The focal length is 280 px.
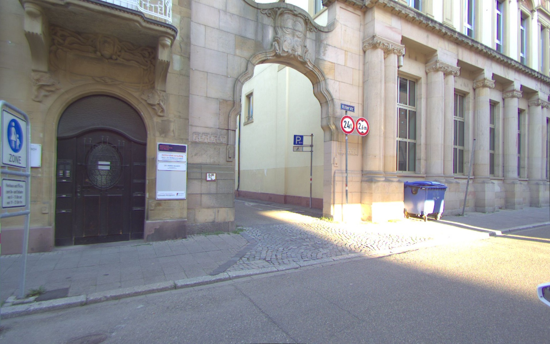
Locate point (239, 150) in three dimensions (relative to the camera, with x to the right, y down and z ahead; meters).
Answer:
(-2.55, -1.50, 19.03)

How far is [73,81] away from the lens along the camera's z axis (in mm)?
5423

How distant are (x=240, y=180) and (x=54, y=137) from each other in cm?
1346

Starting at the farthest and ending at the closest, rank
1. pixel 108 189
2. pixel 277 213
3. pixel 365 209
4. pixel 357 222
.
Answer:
1. pixel 277 213
2. pixel 365 209
3. pixel 357 222
4. pixel 108 189

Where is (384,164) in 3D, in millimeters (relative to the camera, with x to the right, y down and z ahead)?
(3765, -304, 9870)

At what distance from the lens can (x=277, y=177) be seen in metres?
14.5

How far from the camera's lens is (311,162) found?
12.1 meters

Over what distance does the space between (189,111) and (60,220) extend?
342cm

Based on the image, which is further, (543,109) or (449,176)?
(543,109)

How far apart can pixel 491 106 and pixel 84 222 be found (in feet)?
60.9

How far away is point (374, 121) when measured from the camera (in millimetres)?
9424

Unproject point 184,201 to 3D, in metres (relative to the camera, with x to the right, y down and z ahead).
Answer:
(-2.20, 0.64, 6.73)

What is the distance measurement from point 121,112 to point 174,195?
21.6 feet

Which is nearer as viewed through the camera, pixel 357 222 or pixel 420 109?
pixel 357 222

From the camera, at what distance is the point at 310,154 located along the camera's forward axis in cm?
1212

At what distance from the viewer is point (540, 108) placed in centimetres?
1659

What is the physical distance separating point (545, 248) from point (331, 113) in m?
6.21

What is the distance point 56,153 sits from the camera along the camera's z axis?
551cm

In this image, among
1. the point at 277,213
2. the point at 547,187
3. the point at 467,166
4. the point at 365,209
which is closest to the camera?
the point at 365,209

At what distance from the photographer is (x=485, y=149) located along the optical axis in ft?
48.8

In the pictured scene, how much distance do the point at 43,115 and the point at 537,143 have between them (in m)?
22.3

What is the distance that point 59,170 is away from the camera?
18.2ft

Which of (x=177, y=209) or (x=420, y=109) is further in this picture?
(x=420, y=109)
